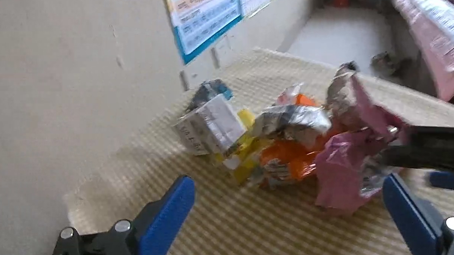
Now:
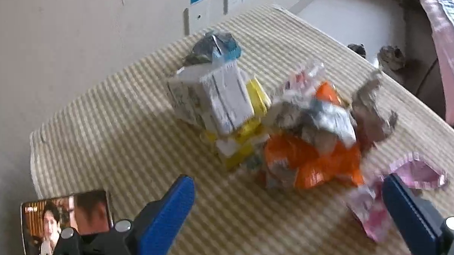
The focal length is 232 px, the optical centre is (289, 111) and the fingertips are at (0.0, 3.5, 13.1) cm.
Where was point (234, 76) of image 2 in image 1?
[223, 104]
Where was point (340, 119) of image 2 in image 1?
[312, 114]
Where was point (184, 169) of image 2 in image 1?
[204, 193]
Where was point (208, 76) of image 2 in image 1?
[202, 108]
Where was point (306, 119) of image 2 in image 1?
[284, 122]
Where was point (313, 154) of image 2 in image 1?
[301, 151]
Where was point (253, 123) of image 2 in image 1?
[248, 139]
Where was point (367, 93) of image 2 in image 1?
[336, 89]
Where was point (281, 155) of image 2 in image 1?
[273, 156]
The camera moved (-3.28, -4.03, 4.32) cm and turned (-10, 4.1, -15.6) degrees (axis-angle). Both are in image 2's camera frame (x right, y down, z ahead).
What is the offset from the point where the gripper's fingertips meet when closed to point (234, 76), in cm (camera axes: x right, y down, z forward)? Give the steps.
Match in image 1: (223, 104)
Lens distortion: small
With the camera's turn undone = (223, 104) rotated by (10, -4.1, 15.6) degrees = (213, 42)
Parallax in y = 42 − 76 = -34 px
Pixels from centre = 42 − 111 = -69 px
Depth = (focal length × move down − pixels from centre × move ahead) / parallax = (232 × (-4.03) − (-69) × 4.32) / (-34) = (-934.96 − (-298.08)) / (-34) = -636.88 / (-34) = 18.7 cm
Right of the camera ≈ -4.6 cm
Down from the camera ≈ -2.9 cm
Offset = (right, down, depth) − fingertips = (-4.6, -2.9, 18.7) − (0.0, 3.5, 13.1) = (-4.6, -6.4, 5.6) cm
Between the fingers? no
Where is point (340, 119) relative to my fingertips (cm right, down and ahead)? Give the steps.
Match in image 1: (312, 114)
Lens distortion: small
With the camera's turn undone = (312, 114) rotated by (10, -4.1, 15.6) degrees = (300, 78)
Parallax in y = 78 − 119 = -41 px
Pixels from centre = 78 − 111 = -33 px
Depth = (focal length × move down − pixels from centre × move ahead) / parallax = (232 × (-4.03) − (-33) × 4.32) / (-41) = (-934.96 − (-142.56)) / (-41) = -792.4 / (-41) = 19.3 cm
Right of the camera = (x − centre x) × depth / focal length = (340 − 289) × 19.3 / 232 = 4.2 cm
Down from the camera = (y − centre y) × depth / focal length = (119 − 111) × 19.3 / 232 = 0.7 cm
Offset = (right, down, depth) − fingertips = (4.2, 0.7, 19.3) − (0.0, 3.5, 13.1) = (4.2, -2.8, 6.2) cm
Between the fingers? no
